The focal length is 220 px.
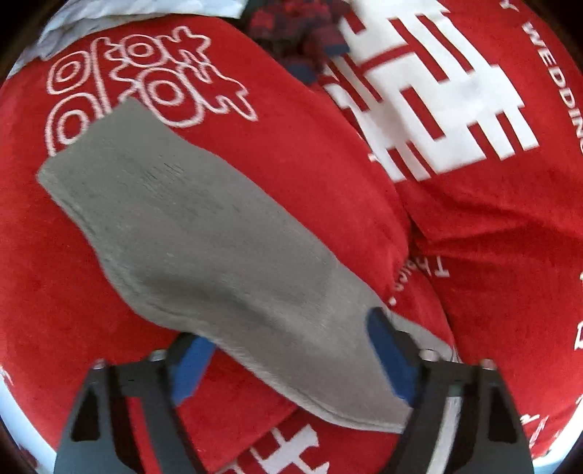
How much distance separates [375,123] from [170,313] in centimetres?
28.3

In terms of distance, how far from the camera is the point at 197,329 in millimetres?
88

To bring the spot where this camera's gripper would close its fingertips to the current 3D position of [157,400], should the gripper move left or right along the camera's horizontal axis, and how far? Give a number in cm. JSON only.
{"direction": "left", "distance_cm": 4.1}

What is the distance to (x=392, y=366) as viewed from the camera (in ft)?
0.236

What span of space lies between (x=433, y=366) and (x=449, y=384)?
0.034ft

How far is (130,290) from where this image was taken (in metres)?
0.076

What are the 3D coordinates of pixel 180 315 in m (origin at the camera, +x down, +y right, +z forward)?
(0.029, -0.049, 0.085)

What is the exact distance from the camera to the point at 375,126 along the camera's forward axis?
0.235m

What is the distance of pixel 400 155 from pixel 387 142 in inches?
0.91

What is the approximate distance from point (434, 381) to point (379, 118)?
27.4 cm

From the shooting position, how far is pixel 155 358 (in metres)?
0.066

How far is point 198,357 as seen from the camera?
3.25 inches

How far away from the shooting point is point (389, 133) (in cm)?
23.1

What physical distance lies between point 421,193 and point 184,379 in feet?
0.981

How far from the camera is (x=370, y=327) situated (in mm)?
99

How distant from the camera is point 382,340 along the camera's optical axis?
3.40 inches

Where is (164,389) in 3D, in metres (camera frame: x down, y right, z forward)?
(0.045, -0.041, 0.053)

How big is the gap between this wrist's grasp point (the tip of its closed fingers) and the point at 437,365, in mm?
88

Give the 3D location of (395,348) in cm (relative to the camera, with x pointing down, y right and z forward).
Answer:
(3.8, 3.9, 7.4)

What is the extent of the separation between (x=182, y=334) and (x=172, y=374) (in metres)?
0.025
